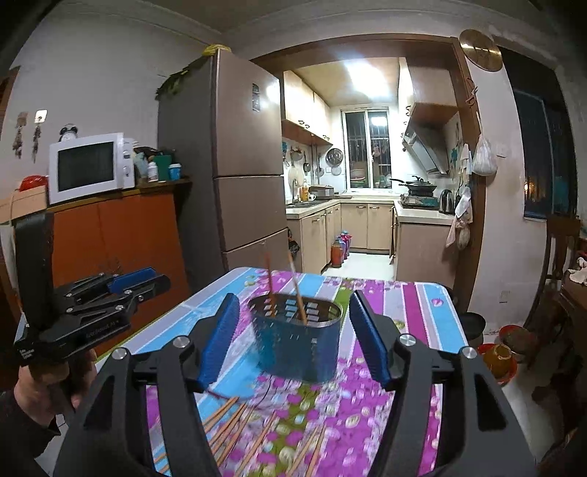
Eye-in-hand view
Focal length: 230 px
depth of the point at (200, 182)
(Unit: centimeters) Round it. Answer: 100 cm
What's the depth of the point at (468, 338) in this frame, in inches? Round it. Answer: 39 in
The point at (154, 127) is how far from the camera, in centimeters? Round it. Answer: 112 cm
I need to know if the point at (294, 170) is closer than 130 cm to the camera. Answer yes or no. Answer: no
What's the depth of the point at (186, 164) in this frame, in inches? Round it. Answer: 41 in
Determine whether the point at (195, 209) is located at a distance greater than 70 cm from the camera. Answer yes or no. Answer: yes
